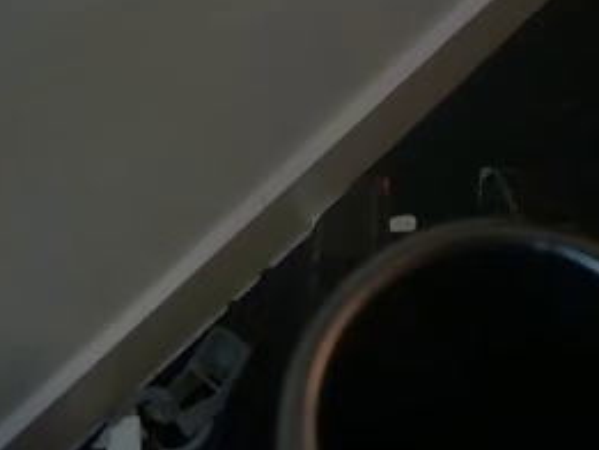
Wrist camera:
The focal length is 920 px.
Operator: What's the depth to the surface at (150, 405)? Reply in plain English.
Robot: In this image, the depth of the surface at (150, 405) is roughly 26.9 inches.
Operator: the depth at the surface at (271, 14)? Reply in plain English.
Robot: Relative to the camera, the surface at (271, 14) sits at a depth of 20.9 inches.
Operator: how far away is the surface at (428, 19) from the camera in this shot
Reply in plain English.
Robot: From the lens, the surface at (428, 19) is about 25.9 inches away.
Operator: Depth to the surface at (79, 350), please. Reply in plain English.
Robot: From the lens, the surface at (79, 350) is about 25.3 inches away.
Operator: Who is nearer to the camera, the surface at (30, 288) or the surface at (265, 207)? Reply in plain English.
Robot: Between the surface at (30, 288) and the surface at (265, 207), the lens is nearest to the surface at (30, 288).
